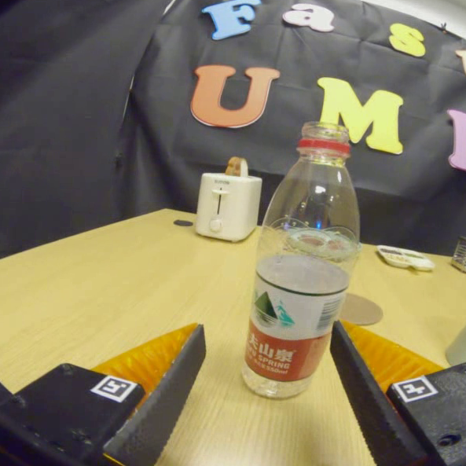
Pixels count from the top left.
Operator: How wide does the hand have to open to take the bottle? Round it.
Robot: roughly 6 cm
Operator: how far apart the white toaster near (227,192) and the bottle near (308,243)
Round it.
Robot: roughly 49 cm
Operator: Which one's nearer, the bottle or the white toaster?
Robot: the bottle
